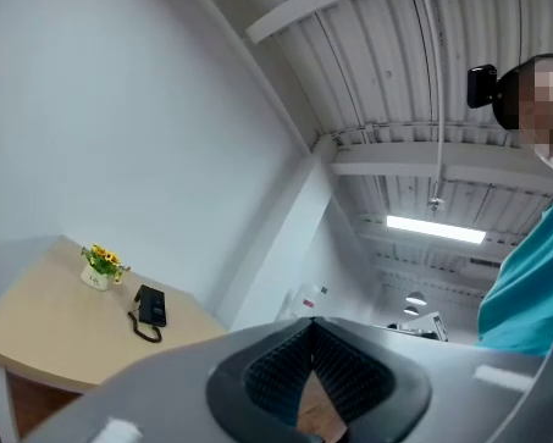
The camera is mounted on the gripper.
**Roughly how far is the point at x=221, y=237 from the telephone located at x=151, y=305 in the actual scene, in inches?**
I'd say 32.9 inches.

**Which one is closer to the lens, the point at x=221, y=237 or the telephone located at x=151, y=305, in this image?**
the telephone located at x=151, y=305

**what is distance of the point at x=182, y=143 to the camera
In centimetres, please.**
The camera is 114.0 centimetres from the point at x=182, y=143.

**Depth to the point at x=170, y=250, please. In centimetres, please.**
It's 118.7 centimetres away.

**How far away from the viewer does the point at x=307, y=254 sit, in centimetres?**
227.3 centimetres, roughly.

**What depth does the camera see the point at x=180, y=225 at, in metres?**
1.218 metres or so.

